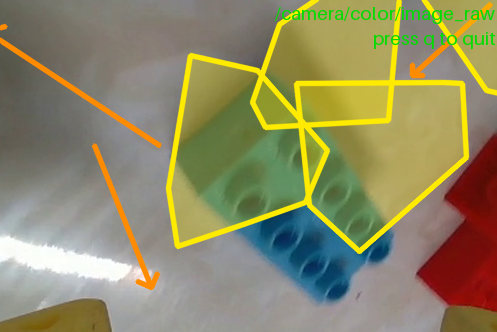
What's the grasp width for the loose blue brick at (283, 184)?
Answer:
Close to 3.0 cm.
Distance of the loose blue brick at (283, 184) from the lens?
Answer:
That's 11.3 cm.
